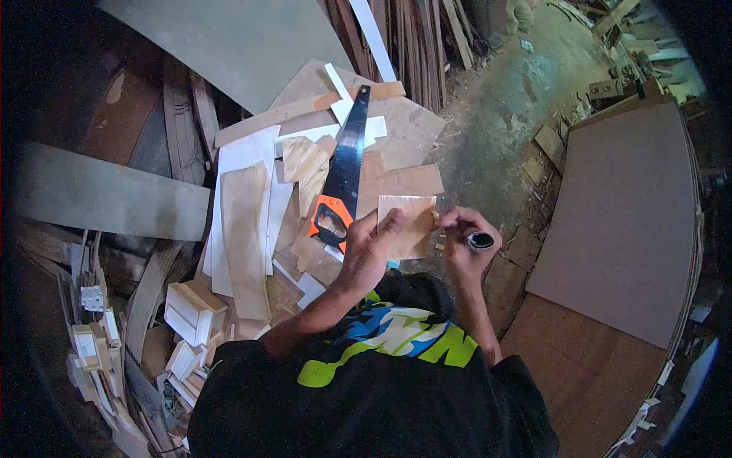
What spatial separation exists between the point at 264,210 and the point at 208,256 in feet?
0.899

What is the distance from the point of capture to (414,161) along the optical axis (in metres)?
0.657

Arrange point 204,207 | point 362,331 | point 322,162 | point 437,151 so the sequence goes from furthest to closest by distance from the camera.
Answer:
point 437,151 → point 204,207 → point 322,162 → point 362,331

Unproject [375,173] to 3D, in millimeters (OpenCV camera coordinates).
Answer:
(11, -161, 647)

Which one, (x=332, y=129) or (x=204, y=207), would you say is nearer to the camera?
(x=332, y=129)

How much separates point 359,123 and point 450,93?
110.2 centimetres

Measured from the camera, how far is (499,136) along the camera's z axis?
1.351 metres

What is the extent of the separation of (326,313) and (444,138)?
55.16 inches

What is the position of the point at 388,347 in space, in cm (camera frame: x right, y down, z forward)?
(2.2, 15.3, 28.2)

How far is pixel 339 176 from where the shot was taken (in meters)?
0.645

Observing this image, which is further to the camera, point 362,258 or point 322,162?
point 322,162

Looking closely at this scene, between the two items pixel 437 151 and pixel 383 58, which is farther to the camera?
pixel 437 151

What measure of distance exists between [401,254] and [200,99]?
80.5 centimetres

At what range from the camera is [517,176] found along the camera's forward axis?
52.91 inches

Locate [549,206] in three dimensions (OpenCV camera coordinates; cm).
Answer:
(125.2, -17.6, 129.8)

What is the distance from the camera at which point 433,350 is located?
28.0 cm

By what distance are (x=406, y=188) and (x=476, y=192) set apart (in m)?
0.939

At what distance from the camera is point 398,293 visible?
1.416 feet

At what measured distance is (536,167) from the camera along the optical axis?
132.5cm

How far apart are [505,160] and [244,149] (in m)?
1.508

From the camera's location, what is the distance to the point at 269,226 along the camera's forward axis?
0.656 meters

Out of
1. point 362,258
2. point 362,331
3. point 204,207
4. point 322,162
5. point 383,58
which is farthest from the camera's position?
point 383,58

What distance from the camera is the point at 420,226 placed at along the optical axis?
0.291 metres
